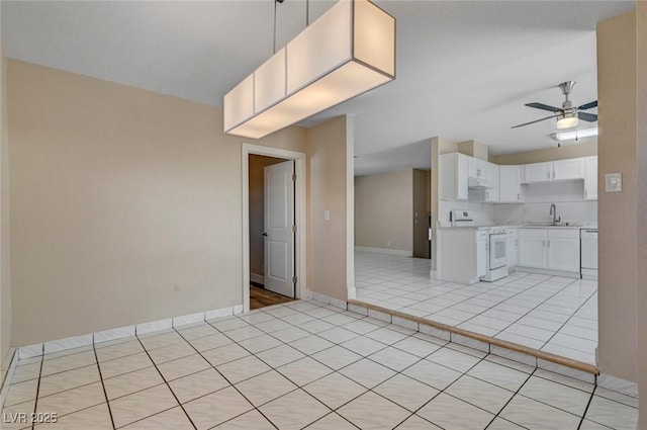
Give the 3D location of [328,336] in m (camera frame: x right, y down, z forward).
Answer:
(0.04, 1.20, 3.02)

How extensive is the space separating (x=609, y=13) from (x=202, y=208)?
3.85m

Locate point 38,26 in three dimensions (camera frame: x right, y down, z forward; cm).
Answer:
(-200, -132, 215)

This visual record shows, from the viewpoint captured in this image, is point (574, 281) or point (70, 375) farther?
point (574, 281)

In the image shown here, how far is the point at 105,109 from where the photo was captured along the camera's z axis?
296 cm

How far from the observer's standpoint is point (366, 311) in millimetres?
3611

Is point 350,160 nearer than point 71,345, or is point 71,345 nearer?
point 71,345

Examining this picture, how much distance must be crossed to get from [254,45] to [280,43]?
21 centimetres

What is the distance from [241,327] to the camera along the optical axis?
10.8 ft

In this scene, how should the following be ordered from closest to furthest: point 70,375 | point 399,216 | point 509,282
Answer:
point 70,375 < point 509,282 < point 399,216

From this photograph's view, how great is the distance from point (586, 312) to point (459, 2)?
3.52 metres

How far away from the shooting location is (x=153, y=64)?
8.81 feet

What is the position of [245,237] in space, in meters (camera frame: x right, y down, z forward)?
(-0.99, 0.28, 3.86)

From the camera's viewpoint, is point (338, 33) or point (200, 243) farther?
point (200, 243)

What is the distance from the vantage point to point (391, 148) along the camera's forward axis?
6008 millimetres

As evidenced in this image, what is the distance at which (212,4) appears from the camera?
6.42ft

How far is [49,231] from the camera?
2676 mm

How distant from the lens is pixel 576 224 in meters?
5.79

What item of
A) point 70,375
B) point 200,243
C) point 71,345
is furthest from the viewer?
point 200,243

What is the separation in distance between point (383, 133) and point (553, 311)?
10.7 ft

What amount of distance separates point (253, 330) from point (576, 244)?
214 inches

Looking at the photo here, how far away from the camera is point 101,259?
115 inches

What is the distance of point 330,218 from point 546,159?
4.96 meters
